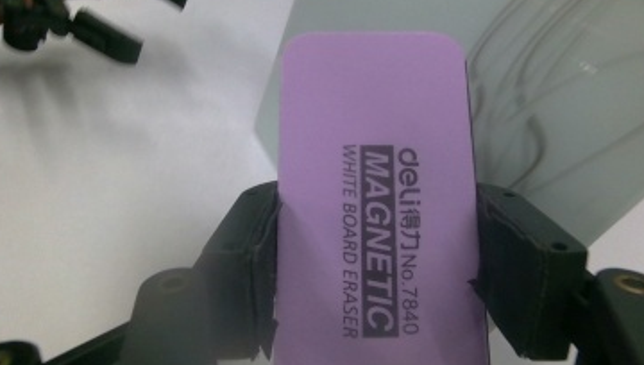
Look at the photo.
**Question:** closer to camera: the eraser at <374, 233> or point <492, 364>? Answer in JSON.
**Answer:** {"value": "eraser at <374, 233>"}

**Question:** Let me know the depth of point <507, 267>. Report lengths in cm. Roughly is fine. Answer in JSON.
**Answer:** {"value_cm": 8}

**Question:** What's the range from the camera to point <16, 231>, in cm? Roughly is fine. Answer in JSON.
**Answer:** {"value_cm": 24}

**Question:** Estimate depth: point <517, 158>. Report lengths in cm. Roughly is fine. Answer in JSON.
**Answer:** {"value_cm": 14}

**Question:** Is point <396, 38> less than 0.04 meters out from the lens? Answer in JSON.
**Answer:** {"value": false}

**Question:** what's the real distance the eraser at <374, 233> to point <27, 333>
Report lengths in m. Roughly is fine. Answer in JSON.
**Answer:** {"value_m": 0.20}

